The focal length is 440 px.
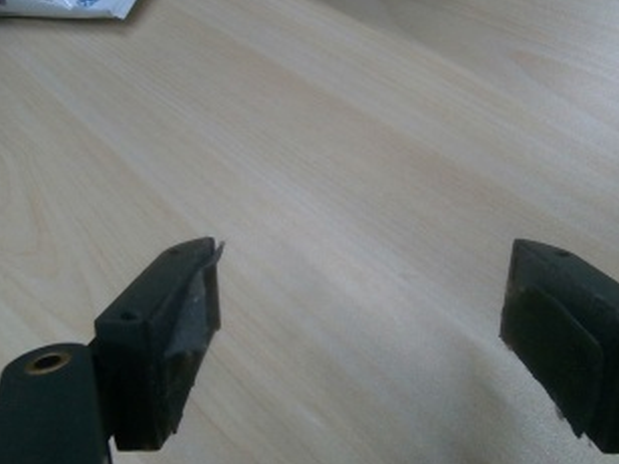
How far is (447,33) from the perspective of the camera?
0.649 ft

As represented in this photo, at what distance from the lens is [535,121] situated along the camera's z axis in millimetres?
165

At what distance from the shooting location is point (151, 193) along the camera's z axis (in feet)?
0.571

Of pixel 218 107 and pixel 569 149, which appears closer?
pixel 569 149

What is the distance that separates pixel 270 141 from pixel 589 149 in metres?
0.120

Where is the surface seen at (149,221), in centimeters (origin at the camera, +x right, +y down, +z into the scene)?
(-6.0, -0.4, 16.7)

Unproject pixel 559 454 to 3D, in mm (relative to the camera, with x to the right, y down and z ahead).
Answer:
(64, 57, 109)

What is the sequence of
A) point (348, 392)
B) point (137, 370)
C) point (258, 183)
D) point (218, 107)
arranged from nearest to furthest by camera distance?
point (137, 370) → point (348, 392) → point (258, 183) → point (218, 107)

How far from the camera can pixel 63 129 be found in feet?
0.662

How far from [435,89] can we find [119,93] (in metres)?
0.145

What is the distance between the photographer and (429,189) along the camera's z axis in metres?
0.156

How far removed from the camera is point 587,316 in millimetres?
70

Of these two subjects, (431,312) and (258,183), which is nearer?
(431,312)

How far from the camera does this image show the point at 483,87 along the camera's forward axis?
0.178 m

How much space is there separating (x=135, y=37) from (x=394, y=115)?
0.148 metres

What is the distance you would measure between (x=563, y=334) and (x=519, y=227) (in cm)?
7.6

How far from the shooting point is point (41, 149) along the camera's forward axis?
197 millimetres

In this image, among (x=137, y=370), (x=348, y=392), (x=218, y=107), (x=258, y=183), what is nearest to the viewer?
(x=137, y=370)

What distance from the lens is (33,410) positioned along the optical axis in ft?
0.180

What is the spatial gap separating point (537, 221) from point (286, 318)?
89 mm

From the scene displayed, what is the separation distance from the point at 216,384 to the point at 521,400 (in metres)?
0.087

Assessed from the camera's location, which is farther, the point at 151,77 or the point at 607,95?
the point at 151,77

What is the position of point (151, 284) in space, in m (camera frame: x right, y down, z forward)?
(-0.027, 0.009, 0.076)
